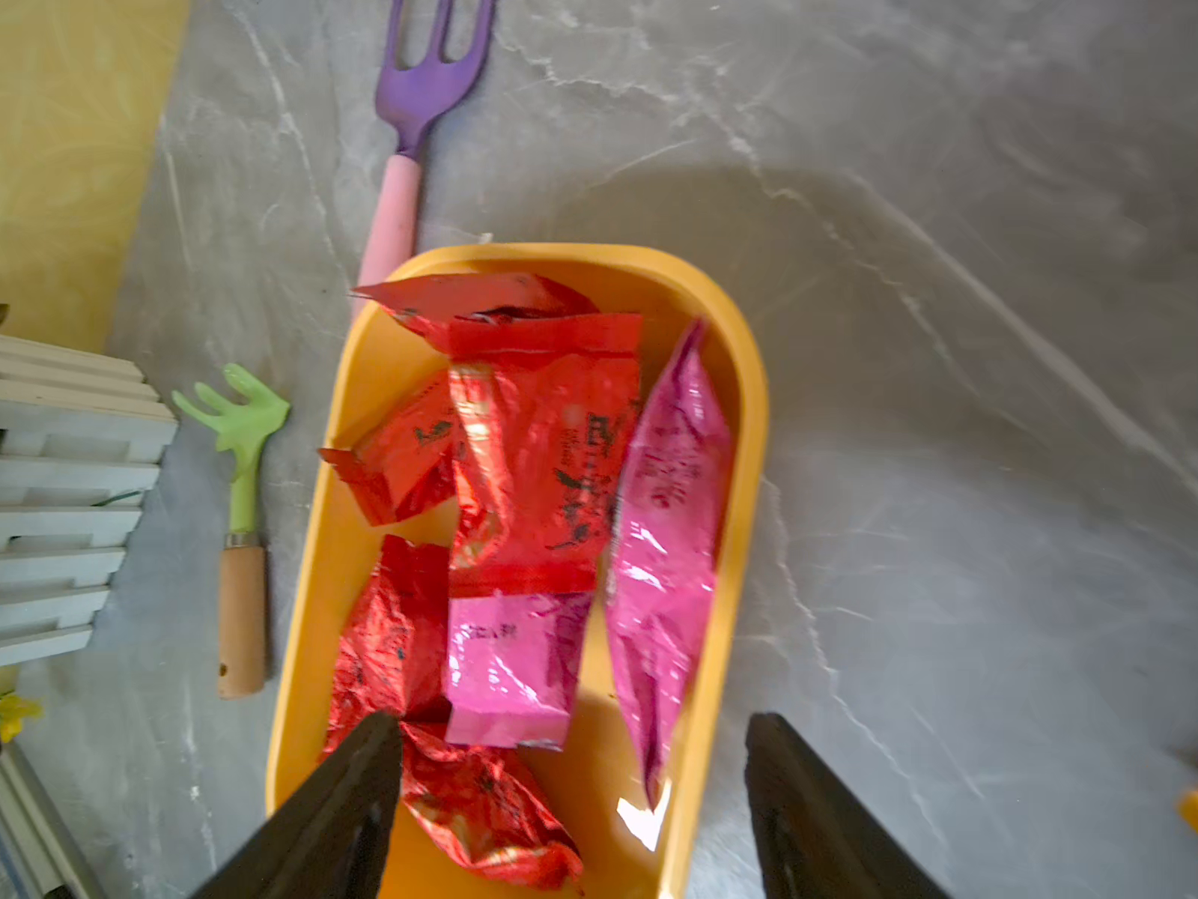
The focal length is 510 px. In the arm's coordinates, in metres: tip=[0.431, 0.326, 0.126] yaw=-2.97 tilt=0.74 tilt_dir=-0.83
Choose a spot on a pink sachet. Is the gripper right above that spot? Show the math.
Pink sachet: at (680, 447)
Going straight down, the gripper lands at: (657, 664)
Error right in the picture ≈ 0.009 m
Error up in the picture ≈ 0.059 m
Picture right, in the arm's axes = (cos(yaw), sin(yaw)) = (cos(-2.97), sin(-2.97)) = (-0.985, -0.171)
Picture up, in the arm's axes = (-sin(yaw), cos(yaw)) = (0.171, -0.985)
Move = error right * picture right + error up * picture up = 0.009 * (-0.985, -0.171) + 0.059 * (0.171, -0.985) = (0.001, -0.060) m
Goal = tip + move = (0.431, 0.326) + (0.001, -0.060) = (0.432, 0.266) m
Length of the move = sqrt(0.001^2 + (-0.060)^2) = 0.060 m
Lined up (within 0.02 m)? 0.060 >= 0.02, so no
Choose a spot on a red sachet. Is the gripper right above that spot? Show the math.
Red sachet: at (396, 470)
Going straight down, the gripper lands at: (657, 664)
Error right in the picture ≈ -0.085 m
Error up in the picture ≈ 0.055 m
Picture right, in the arm's axes = (cos(yaw), sin(yaw)) = (cos(-2.97), sin(-2.97)) = (-0.985, -0.171)
Picture up, in the arm's axes = (-sin(yaw), cos(yaw)) = (0.171, -0.985)
Move = error right * picture right + error up * picture up = -0.085 * (-0.985, -0.171) + 0.055 * (0.171, -0.985) = (0.093, -0.040) m
Goal = tip + move = (0.431, 0.326) + (0.093, -0.040) = (0.524, 0.286) m
Length of the move = sqrt(0.093^2 + (-0.040)^2) = 0.101 m
Lined up (within 0.02 m)? 0.101 >= 0.02, so no
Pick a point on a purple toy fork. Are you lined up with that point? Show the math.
Purple toy fork: at (421, 91)
Going straight down, the gripper lands at: (657, 664)
Error right in the picture ≈ -0.140 m
Error up in the picture ≈ 0.262 m
Picture right, in the arm's axes = (cos(yaw), sin(yaw)) = (cos(-2.97), sin(-2.97)) = (-0.985, -0.171)
Picture up, in the arm's axes = (-sin(yaw), cos(yaw)) = (0.171, -0.985)
Move = error right * picture right + error up * picture up = -0.140 * (-0.985, -0.171) + 0.262 * (0.171, -0.985) = (0.183, -0.234) m
Goal = tip + move = (0.431, 0.326) + (0.183, -0.234) = (0.614, 0.092) m
Length of the move = sqrt(0.183^2 + (-0.234)^2) = 0.297 m
Lined up (within 0.02 m)? 0.297 >= 0.02, so no
